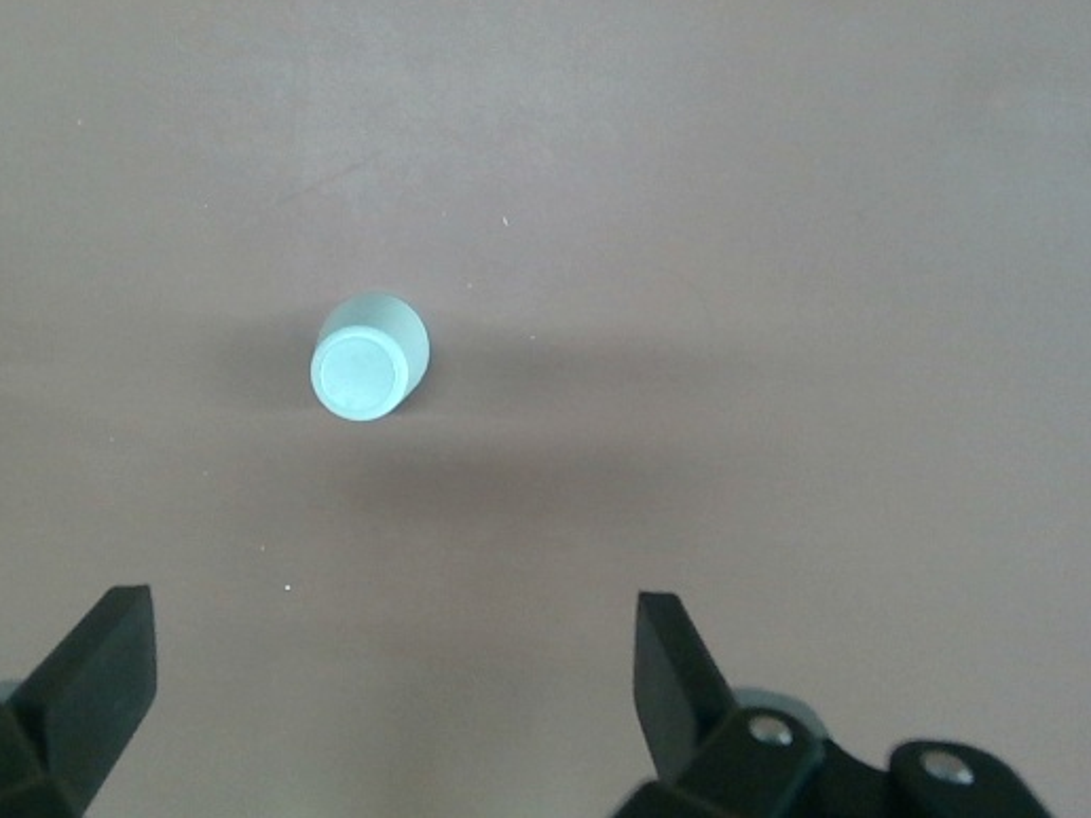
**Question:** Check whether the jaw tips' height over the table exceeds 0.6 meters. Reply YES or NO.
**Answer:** NO

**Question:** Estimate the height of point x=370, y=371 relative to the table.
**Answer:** 0.083 meters

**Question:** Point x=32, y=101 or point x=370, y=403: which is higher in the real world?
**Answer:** point x=370, y=403

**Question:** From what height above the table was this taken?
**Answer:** 0.545 meters

